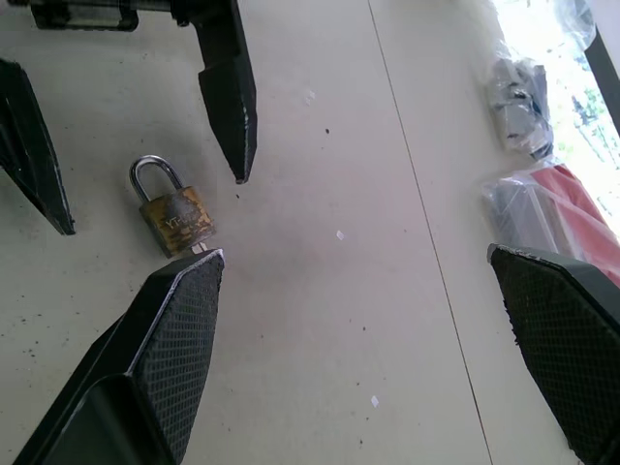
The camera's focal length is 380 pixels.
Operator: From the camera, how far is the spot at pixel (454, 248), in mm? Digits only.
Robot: 324
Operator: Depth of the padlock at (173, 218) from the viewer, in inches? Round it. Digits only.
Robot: 6
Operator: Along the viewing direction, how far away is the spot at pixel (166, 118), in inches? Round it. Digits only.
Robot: 7
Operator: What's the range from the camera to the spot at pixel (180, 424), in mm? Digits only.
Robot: 68
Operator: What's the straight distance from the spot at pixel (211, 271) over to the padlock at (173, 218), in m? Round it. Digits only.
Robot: 0.07
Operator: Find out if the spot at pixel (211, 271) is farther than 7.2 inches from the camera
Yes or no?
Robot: No
